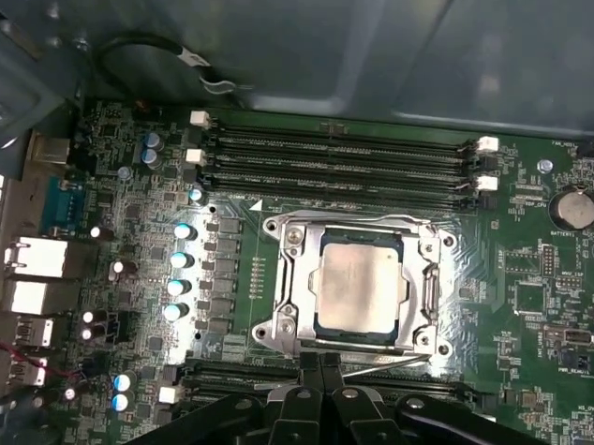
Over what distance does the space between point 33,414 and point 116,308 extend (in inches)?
2.43

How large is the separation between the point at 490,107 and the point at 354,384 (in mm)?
153

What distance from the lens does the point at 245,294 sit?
0.19 meters

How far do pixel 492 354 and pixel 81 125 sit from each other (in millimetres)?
248

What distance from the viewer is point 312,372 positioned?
0.13 meters

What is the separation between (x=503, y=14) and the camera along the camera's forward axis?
121 mm

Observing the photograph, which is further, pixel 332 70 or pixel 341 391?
pixel 332 70

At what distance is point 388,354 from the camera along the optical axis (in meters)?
0.19

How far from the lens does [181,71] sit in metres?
0.17

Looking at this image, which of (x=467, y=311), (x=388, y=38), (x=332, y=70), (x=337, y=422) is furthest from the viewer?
(x=467, y=311)

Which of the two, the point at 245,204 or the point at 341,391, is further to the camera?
the point at 245,204

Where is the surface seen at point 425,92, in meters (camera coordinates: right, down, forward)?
(0.060, -0.061, 0.175)

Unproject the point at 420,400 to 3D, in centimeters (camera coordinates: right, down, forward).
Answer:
(3.5, 5.1, 10.6)

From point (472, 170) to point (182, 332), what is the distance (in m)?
0.17

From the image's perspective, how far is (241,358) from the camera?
0.19m

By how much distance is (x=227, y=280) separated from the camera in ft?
0.61

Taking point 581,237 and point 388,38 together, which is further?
point 581,237

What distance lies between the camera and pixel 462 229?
0.650 feet

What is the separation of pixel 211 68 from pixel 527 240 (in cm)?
18.5

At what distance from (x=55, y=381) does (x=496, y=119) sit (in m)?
0.26

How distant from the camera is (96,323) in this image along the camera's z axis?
18.2cm

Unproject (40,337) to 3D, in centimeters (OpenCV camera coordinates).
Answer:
(-12.1, 5.5, 17.3)

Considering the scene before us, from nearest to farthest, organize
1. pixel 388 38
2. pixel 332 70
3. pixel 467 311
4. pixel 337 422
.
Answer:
pixel 337 422
pixel 388 38
pixel 332 70
pixel 467 311
